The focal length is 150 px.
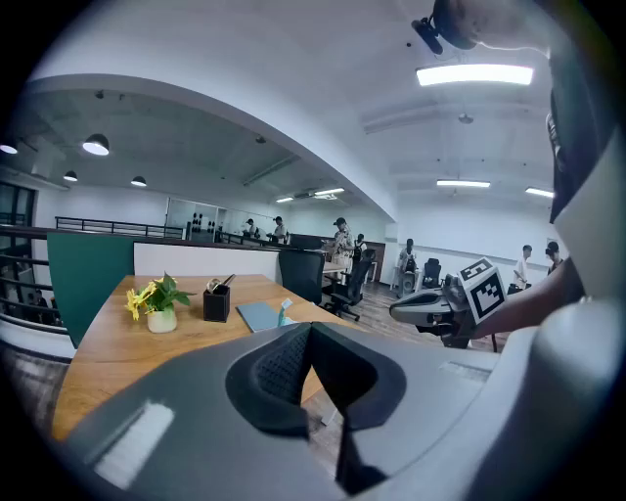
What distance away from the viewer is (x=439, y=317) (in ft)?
0.582

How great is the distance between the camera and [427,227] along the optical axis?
11.820 ft

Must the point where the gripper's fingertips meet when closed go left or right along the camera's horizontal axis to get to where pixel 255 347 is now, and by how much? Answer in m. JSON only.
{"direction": "left", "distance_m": 0.039}

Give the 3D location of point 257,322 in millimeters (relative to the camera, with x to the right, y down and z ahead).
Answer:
(-220, 293, 535)

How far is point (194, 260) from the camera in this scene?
84.6 centimetres

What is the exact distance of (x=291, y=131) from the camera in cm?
128.9

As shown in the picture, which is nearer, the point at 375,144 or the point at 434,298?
the point at 434,298

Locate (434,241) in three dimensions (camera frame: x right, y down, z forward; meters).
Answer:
(3.497, -0.242, 3.486)

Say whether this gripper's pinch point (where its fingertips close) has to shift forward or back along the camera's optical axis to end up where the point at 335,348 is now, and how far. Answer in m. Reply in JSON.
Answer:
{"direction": "back", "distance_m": 0.032}

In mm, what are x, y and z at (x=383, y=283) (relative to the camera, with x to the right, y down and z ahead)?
(2354, 1110, 4494)

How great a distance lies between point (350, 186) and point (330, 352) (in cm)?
256.6

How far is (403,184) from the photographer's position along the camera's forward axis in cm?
372.7

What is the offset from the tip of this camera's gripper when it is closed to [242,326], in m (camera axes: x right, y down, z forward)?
(-0.278, 0.241, 0.385)

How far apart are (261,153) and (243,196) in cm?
245.7

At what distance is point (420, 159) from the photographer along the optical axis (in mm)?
2526

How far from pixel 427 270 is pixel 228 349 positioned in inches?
190.78

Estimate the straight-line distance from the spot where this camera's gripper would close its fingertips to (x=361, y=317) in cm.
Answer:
246.0

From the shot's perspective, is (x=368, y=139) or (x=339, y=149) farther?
(x=368, y=139)

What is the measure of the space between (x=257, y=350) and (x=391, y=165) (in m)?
4.170

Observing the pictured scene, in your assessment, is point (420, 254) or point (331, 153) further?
point (420, 254)

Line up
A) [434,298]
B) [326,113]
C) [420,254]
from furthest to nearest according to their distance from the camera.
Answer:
[420,254] > [326,113] > [434,298]

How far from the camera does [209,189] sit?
14.336ft

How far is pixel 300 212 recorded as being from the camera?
5.714 m

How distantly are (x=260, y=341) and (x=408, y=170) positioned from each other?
4340 mm

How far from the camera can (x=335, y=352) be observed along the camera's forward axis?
0.077 metres

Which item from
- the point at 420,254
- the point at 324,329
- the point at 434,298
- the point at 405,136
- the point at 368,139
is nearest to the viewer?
the point at 324,329

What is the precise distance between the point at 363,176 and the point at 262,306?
102.93 inches
